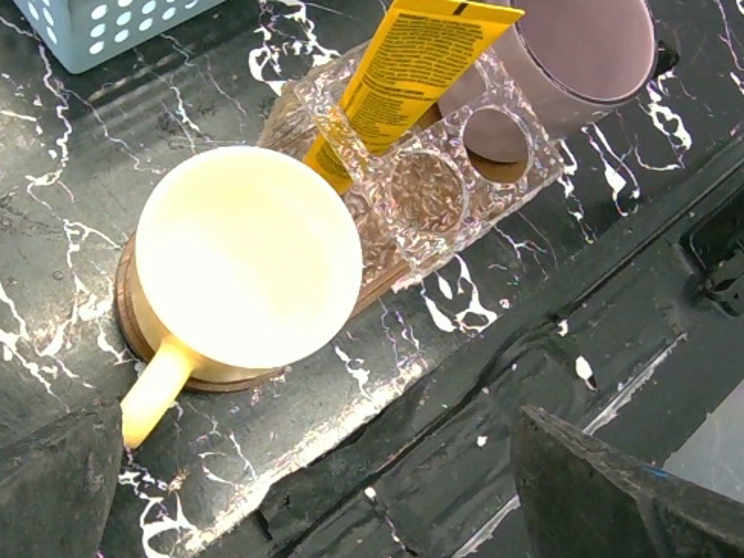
From the hand's current position, the mauve ceramic mug is to the right.
To grasp the yellow toothpaste, the jaws have to slide right.
In the pointing direction, the distance still to close between the jaws and the yellow toothpaste is 14.6 cm.
